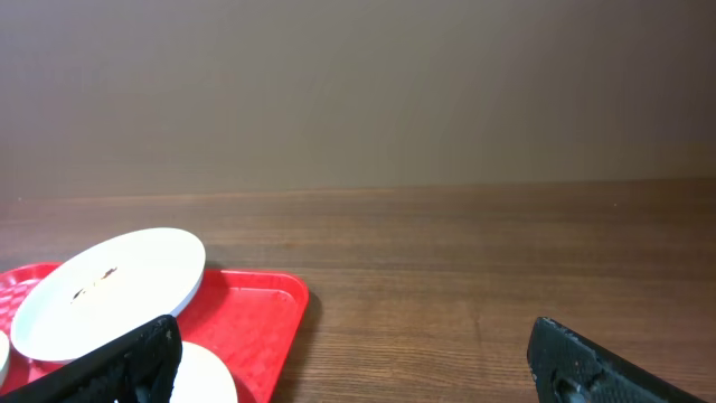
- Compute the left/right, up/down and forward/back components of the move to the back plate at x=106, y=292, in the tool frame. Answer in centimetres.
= left 28.0 / down 19.1 / forward 25.0
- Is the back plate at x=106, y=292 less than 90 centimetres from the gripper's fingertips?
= yes
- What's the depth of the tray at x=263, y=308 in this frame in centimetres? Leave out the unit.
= 36.8
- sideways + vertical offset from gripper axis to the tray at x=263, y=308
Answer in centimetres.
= left 9.4 / down 18.2
